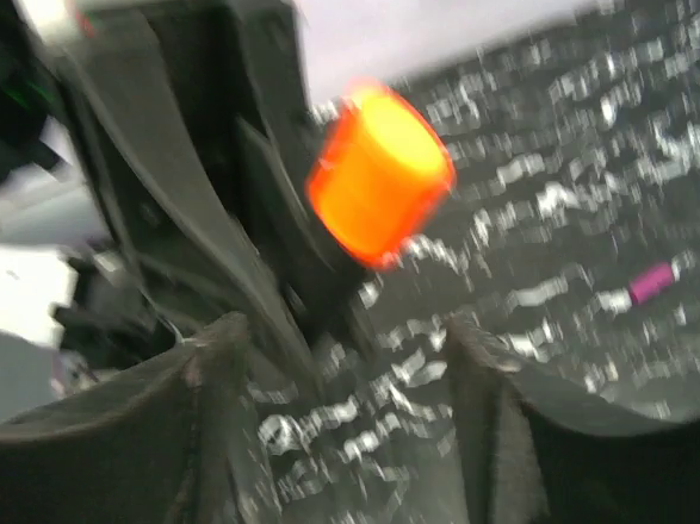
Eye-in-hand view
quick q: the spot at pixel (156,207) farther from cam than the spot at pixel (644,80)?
No
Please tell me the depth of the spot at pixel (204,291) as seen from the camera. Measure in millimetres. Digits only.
177
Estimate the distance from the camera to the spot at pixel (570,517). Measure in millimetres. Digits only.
60
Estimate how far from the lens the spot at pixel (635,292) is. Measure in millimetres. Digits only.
457
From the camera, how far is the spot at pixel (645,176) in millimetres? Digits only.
520
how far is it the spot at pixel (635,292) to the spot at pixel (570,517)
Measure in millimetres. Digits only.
461
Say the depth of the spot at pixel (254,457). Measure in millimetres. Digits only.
459
